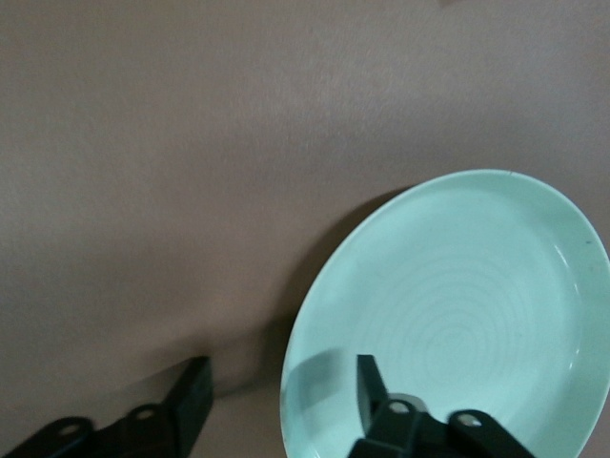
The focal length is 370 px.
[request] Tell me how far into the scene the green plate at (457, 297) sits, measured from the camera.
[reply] 0.179 meters
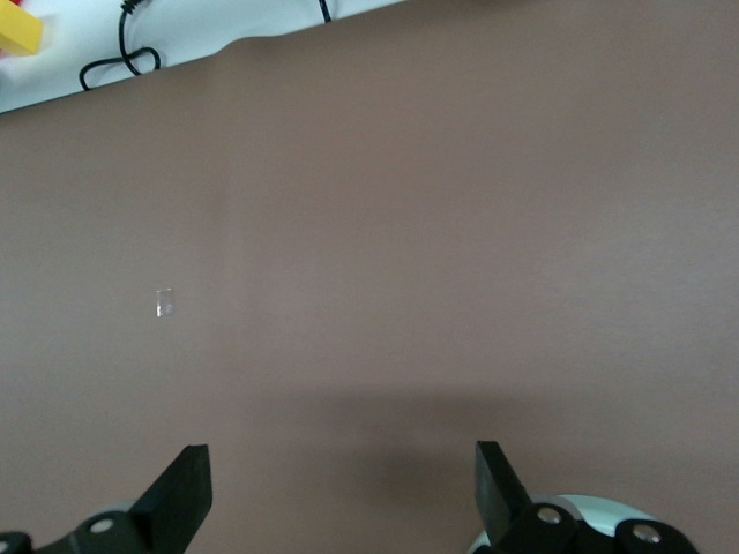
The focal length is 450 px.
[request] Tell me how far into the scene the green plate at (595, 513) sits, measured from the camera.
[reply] 0.305 meters
